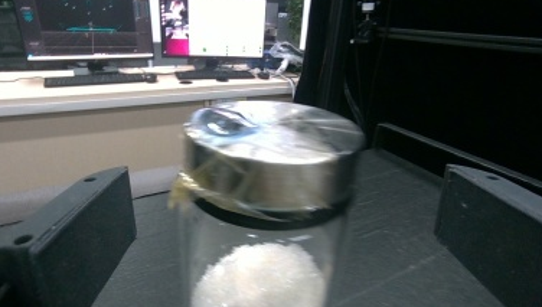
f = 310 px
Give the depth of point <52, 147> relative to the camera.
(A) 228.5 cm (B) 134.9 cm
B
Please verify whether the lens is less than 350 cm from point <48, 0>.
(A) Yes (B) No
A
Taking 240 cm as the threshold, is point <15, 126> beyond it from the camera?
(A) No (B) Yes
A
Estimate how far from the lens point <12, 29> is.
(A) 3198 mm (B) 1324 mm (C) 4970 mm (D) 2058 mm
D
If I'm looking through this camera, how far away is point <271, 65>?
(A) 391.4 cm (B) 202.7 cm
B
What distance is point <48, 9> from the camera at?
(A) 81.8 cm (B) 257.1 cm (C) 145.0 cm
C
